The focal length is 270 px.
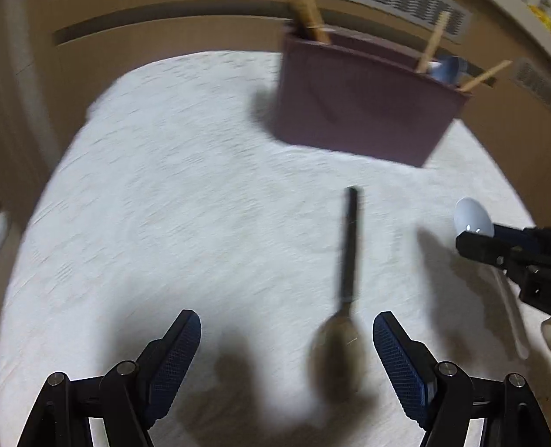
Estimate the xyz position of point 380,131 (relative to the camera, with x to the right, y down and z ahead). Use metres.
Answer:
(0.098, -0.089, 0.229)

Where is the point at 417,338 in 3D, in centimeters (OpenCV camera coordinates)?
(9.3, 7.5, 14.7)

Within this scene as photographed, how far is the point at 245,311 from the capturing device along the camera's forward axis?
0.485 feet

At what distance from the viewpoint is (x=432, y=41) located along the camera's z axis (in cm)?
21.3

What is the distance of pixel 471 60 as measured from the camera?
35.7 centimetres

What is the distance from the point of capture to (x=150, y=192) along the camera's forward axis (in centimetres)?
19.3

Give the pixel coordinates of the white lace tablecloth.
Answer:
(163, 206)

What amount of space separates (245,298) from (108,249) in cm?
10.1

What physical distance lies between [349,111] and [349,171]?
0.055 m

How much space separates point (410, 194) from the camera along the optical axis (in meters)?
0.233

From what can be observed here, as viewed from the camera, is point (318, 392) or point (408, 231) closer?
point (318, 392)

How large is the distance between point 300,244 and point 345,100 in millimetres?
129

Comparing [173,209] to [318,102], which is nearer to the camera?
[173,209]

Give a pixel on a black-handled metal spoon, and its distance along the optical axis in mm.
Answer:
(348,250), 183 mm

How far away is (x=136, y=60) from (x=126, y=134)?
0.222 m

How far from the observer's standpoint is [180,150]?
0.742ft

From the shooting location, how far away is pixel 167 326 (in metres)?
0.135

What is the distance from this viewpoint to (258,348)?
13.5 cm

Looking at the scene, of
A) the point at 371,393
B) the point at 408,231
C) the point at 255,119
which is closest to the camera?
the point at 371,393
